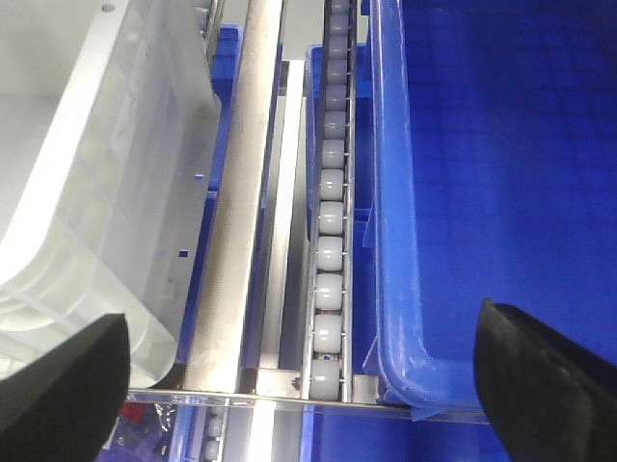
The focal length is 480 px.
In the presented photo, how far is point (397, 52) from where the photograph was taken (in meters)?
0.285

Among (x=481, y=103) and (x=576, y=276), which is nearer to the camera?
(x=576, y=276)

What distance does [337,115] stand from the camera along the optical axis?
1.691ft

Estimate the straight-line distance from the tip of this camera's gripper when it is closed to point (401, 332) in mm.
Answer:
87

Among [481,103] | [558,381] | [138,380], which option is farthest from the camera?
[481,103]

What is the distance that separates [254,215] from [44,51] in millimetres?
245

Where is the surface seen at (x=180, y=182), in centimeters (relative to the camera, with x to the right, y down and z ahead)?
(-9.9, -2.4, 36.8)

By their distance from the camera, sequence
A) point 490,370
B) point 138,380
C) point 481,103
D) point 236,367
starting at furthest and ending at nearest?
point 481,103, point 236,367, point 138,380, point 490,370

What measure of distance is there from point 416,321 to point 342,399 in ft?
0.614

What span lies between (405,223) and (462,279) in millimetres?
179

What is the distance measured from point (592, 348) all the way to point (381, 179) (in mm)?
234

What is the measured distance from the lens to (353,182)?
18.47 inches

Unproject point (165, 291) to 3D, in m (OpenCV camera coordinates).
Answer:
(-0.104, 0.056, 0.346)

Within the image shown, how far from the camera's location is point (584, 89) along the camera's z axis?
0.512 meters

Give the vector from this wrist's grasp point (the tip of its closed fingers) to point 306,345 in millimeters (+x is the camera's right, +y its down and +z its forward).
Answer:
(-3, 75, 263)

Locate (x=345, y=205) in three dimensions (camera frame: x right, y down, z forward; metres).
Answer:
(0.034, -0.008, 0.452)

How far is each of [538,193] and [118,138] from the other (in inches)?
14.22

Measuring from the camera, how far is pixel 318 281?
0.415 metres

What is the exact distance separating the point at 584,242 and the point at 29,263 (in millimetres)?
409

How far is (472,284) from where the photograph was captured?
37.9 cm

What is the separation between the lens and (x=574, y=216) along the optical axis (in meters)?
0.425

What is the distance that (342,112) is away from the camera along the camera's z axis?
51.6 centimetres

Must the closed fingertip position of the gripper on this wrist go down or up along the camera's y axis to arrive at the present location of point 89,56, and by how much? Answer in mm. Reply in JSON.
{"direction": "up", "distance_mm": 101}

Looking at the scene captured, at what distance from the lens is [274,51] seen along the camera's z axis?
51.9 cm

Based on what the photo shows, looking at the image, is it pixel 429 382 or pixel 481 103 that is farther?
pixel 481 103

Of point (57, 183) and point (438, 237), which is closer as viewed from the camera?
point (57, 183)

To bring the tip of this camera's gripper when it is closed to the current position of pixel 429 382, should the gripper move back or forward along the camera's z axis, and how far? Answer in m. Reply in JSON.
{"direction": "forward", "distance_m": 0.069}
